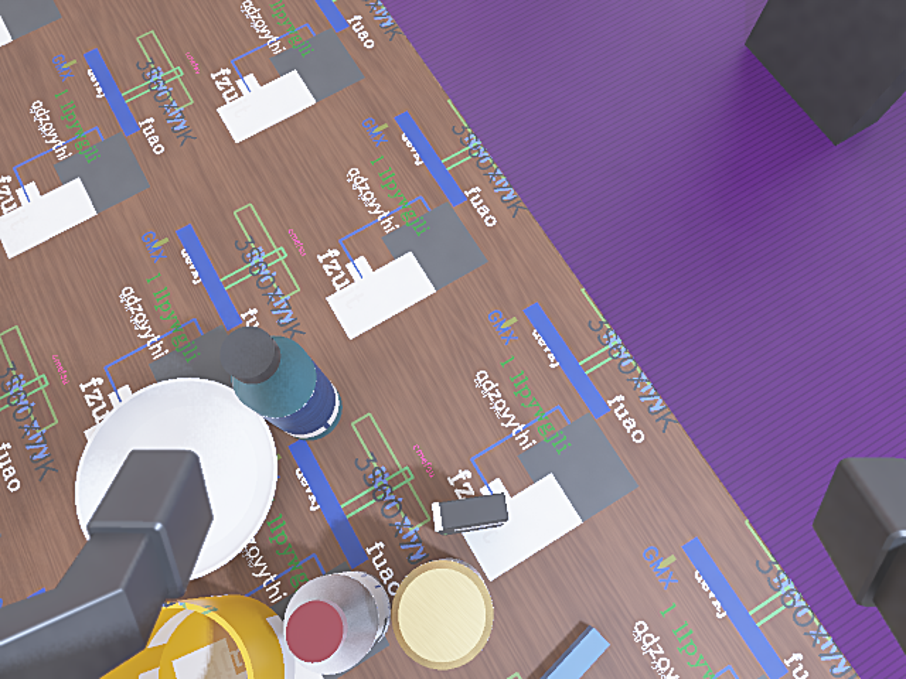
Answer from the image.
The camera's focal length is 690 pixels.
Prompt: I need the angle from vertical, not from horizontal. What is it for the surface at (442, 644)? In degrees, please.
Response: 90°

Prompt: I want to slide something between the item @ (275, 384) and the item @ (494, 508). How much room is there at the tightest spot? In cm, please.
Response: 10 cm

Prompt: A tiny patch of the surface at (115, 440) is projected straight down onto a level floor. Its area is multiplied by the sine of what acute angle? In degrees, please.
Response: 60°

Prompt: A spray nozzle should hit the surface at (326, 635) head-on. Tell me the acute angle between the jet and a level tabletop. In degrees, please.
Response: 90°

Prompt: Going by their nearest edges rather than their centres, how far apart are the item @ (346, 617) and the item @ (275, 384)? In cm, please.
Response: 10 cm

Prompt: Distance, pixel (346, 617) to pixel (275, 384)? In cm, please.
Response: 13 cm

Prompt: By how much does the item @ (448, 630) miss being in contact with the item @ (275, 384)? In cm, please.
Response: 12 cm

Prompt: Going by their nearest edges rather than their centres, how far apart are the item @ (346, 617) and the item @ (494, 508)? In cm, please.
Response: 5 cm

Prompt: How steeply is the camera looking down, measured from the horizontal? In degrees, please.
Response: 73°

